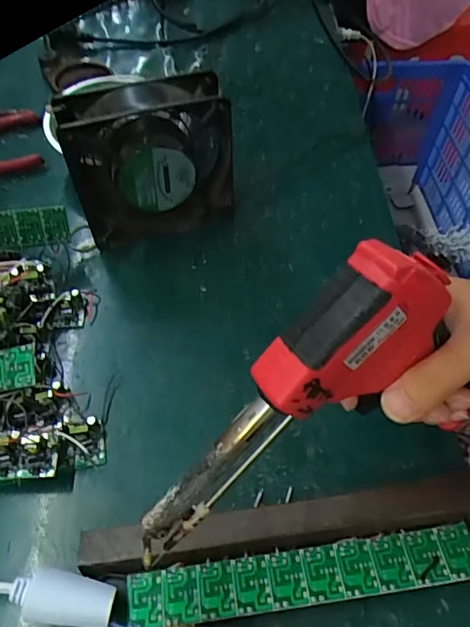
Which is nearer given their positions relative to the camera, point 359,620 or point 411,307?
point 411,307

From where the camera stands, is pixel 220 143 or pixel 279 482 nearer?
pixel 279 482

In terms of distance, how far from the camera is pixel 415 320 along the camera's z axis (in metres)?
0.217

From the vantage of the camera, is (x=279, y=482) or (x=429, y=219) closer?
(x=279, y=482)

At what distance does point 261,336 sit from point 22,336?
173 millimetres

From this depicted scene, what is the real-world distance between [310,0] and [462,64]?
2.325 feet

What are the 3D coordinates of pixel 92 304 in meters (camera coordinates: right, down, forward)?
(-0.113, -0.007, 0.399)

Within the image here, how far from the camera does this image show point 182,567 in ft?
0.899

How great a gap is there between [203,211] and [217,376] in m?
0.146

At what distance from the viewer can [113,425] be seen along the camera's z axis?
336 millimetres

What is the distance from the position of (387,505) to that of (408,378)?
95 millimetres

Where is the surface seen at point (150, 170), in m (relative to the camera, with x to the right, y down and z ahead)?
(-0.063, -0.106, 0.372)

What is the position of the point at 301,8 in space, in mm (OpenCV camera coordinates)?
(78, -356, 583)

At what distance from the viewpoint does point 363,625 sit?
0.882ft

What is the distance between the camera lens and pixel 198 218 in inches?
16.53

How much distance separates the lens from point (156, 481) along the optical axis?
0.315 meters

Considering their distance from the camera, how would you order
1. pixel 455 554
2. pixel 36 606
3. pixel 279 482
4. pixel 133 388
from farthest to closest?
pixel 133 388 → pixel 279 482 → pixel 455 554 → pixel 36 606

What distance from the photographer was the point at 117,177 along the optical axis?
370 mm

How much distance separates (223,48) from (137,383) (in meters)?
0.430

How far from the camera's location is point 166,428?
33.1 cm

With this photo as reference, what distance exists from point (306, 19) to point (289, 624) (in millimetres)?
589

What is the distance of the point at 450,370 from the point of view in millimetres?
226

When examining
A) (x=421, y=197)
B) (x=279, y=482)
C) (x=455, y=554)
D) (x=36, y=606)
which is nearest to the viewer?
(x=36, y=606)
